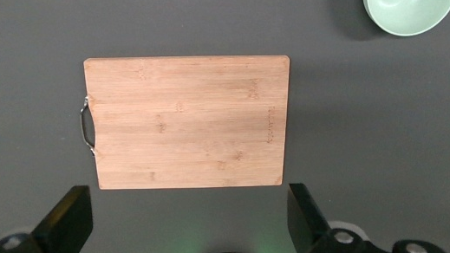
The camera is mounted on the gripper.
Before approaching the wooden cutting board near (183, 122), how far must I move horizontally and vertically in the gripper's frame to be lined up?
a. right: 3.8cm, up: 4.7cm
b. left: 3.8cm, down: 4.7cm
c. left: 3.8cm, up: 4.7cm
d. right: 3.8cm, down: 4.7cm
b
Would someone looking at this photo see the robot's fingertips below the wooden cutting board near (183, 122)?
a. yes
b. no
a
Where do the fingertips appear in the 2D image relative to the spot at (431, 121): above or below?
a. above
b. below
b
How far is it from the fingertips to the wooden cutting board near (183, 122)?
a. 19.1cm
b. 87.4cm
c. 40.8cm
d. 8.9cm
c
